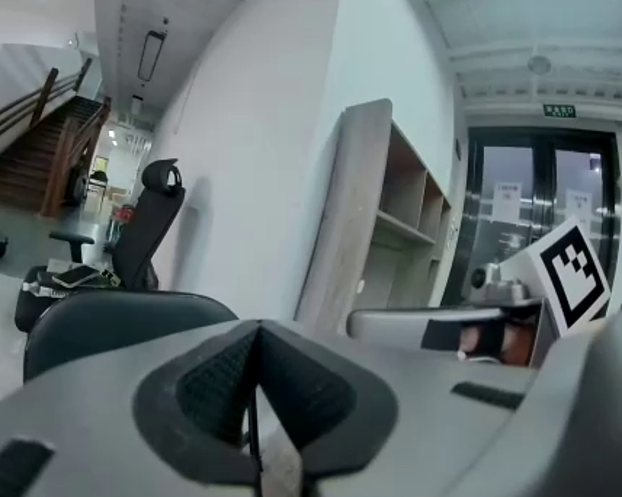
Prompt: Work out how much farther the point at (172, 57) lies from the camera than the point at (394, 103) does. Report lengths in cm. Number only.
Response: 110

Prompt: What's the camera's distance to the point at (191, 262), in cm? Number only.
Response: 87

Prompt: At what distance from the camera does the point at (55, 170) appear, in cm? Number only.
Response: 134

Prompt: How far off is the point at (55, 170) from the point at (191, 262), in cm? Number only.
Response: 257

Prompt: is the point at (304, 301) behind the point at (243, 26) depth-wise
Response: no

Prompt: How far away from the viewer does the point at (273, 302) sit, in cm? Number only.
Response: 51

